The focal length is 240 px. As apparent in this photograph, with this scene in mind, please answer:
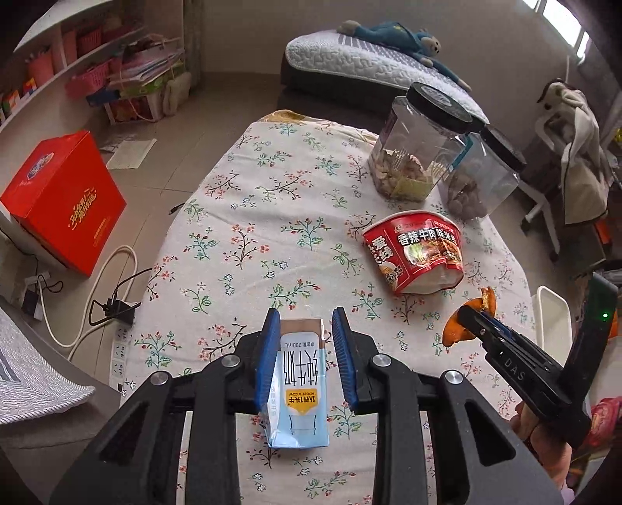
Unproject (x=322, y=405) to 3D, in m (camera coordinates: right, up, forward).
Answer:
(0.013, -0.125, 0.175)

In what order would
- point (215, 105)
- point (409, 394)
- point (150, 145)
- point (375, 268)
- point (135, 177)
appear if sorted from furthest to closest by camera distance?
point (215, 105) > point (150, 145) > point (135, 177) > point (375, 268) > point (409, 394)

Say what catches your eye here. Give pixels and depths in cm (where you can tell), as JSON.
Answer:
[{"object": "red box", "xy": [58, 202]}, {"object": "peel", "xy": [453, 334], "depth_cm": 18.5}, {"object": "small blue-and-white milk carton", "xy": [303, 381], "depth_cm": 18.4}, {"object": "flowered table", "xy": [272, 194], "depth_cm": 30.9}, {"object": "white bin", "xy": [552, 323]}]

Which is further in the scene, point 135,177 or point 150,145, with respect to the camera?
point 150,145

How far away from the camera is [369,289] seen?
10.49 inches

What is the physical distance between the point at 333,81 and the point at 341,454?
0.669 m

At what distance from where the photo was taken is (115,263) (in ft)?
1.576

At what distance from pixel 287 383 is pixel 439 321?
0.201 metres

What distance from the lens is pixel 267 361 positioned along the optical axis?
0.084 metres

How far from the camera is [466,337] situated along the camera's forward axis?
0.179 meters

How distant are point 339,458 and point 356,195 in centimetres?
32.9

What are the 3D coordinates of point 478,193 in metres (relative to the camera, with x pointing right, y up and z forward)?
(0.279, 0.104, 0.306)

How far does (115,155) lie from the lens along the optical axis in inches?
25.78

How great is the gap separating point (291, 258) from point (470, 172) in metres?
0.301

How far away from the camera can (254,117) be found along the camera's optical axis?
2.688 feet

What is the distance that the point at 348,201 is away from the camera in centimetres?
32.1

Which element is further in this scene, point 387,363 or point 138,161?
point 138,161

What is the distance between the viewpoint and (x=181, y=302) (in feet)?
0.740
